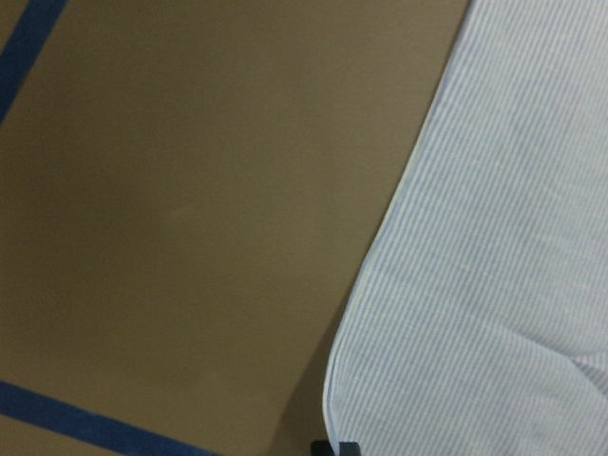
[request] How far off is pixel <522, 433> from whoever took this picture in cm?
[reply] 17.2 centimetres
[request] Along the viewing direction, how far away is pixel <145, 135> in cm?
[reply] 14.7 centimetres
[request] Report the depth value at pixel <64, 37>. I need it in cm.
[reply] 14.3 centimetres
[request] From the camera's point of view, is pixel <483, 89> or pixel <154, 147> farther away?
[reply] pixel <483, 89>
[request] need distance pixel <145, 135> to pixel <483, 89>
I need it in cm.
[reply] 12.8 centimetres
